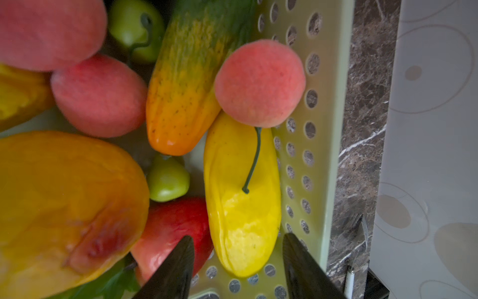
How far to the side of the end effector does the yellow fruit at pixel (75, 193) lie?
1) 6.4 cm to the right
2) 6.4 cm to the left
2)
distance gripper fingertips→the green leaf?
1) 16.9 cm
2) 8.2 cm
2)
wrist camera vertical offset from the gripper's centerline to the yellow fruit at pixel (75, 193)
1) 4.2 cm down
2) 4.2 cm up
2)
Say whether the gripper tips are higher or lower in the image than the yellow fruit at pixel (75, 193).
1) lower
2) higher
1)
